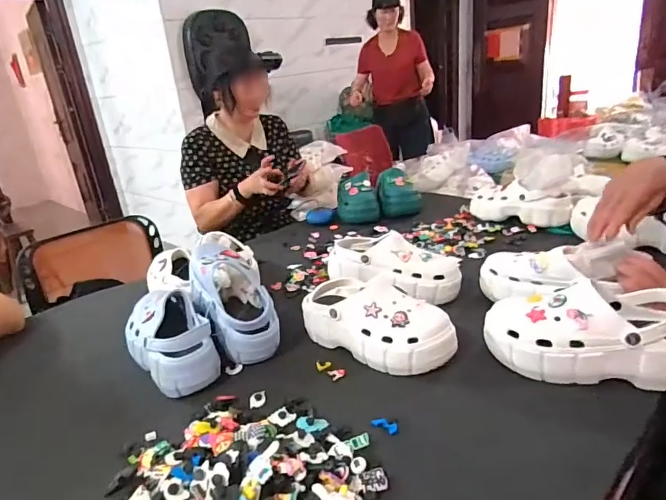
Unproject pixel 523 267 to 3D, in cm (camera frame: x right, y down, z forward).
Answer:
(32.2, 3.0, 78.2)

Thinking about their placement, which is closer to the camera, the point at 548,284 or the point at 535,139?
the point at 548,284

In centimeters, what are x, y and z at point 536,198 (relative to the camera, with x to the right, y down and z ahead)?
(50.6, -12.9, 114.7)

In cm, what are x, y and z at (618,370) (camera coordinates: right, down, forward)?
(36.6, 15.5, 59.6)

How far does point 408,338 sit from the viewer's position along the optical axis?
2.100 ft

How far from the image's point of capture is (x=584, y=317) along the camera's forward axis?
1.966ft

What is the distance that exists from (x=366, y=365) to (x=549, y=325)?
0.260 metres

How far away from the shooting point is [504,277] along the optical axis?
0.804 meters

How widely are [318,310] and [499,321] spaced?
0.269m

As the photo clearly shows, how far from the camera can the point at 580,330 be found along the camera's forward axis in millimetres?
596

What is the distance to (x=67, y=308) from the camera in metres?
1.187

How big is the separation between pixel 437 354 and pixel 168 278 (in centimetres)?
54.1

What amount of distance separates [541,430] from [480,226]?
2.207ft

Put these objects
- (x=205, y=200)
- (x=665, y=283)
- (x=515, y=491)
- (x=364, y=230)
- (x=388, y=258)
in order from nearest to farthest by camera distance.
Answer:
1. (x=515, y=491)
2. (x=665, y=283)
3. (x=388, y=258)
4. (x=364, y=230)
5. (x=205, y=200)

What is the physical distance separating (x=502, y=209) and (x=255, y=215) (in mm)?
865

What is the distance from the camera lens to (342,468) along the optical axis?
500 mm

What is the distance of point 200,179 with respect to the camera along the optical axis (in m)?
1.522

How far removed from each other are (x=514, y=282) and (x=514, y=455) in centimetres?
29.8

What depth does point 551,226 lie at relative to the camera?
1138 mm

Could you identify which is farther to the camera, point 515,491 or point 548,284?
point 548,284

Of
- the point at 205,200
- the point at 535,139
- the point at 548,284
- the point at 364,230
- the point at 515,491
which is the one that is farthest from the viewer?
the point at 535,139

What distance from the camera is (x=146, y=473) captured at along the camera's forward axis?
1.687ft

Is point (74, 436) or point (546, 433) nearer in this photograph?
point (546, 433)
